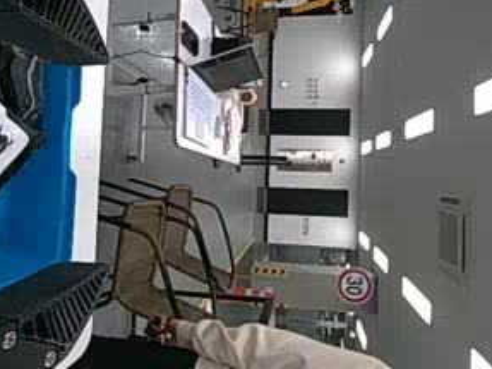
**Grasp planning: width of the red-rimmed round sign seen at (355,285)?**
1.5 ft

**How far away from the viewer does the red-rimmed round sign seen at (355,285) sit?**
15.4 ft

